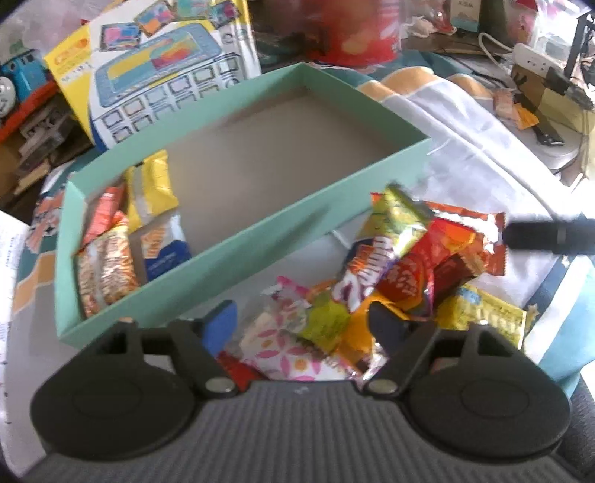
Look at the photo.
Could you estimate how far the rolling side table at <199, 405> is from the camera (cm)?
I can't tell, because I don't see any rolling side table.
What's the range from the camera to the snack wrappers at <405, 268> (cm)?
It's 18.7 cm away.
From the toy box at <156, 71>, how far is pixel <469, 265> (cm)?
Roughly 45.7 cm in a straight line.
I'd like the distance from the camera to pixel <158, 307>. Report lengths in cm.
I'd say 19.5 cm.
